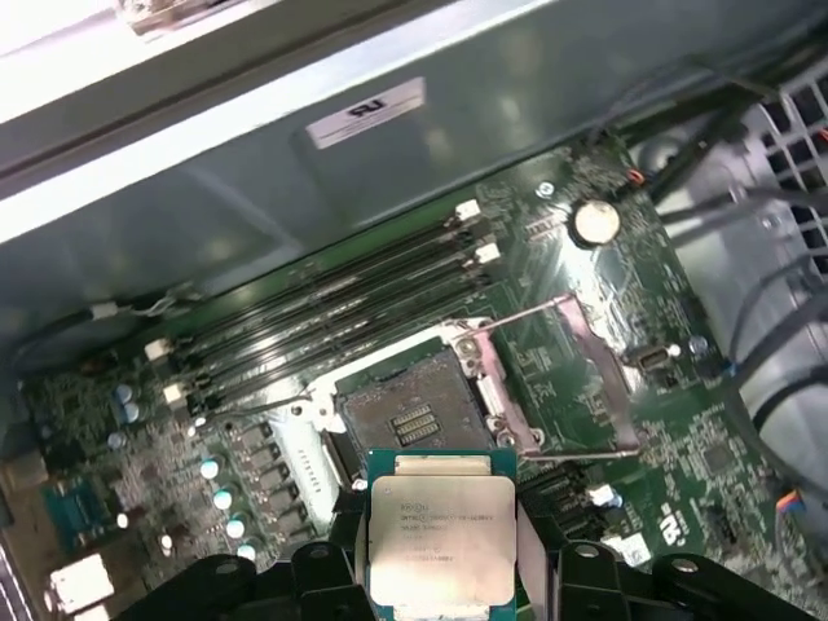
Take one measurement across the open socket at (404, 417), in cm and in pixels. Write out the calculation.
Real size ≈ 6.0 cm
Edge pixels: (350, 440), (473, 389)
Apparent size = √((473 - 350)² + (440 - 389)²) = 133 px
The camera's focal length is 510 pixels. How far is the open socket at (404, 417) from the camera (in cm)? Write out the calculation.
Depth = focal length · real size / apparent size = 510 · 6.0 / 133 = 23.0 cm
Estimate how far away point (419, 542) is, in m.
0.150
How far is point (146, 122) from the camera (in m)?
0.089
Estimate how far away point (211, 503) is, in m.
0.236
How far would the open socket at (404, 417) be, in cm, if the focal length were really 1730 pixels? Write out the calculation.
Depth = focal length · real size / apparent size = 1730 · 6.0 / 133 = 78.0 cm
